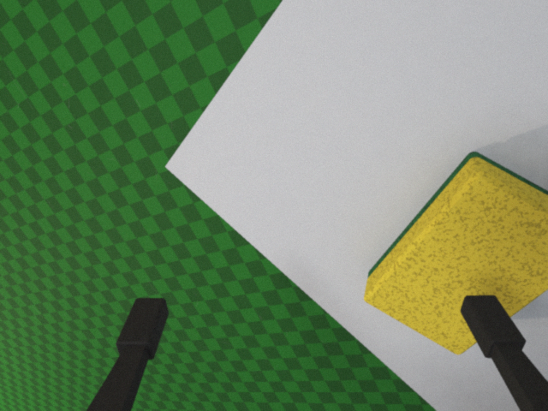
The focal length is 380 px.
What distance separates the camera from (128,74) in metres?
0.22

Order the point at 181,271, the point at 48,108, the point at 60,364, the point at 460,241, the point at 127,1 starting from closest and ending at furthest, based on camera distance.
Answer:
the point at 460,241 → the point at 127,1 → the point at 48,108 → the point at 181,271 → the point at 60,364

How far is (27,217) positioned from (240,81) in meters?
0.23

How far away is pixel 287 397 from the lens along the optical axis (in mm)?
318

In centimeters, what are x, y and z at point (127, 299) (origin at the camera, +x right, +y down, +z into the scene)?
(-12.6, 8.0, 32.4)

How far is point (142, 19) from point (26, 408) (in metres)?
0.57

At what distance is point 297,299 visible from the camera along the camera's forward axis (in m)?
0.26

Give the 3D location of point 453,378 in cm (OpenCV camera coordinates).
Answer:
(11.7, 11.3, 24.7)

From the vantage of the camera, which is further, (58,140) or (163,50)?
(58,140)

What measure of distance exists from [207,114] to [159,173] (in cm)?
5.8

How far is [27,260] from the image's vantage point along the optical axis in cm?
34.6

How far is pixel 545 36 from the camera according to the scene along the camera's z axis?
147mm

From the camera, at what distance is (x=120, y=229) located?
0.28m

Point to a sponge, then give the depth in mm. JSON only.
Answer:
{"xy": [465, 253], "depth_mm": 174}

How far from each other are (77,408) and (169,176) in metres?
0.40

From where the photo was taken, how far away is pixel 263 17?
17.9cm

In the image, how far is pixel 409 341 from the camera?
0.24 meters

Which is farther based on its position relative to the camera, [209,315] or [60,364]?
[60,364]
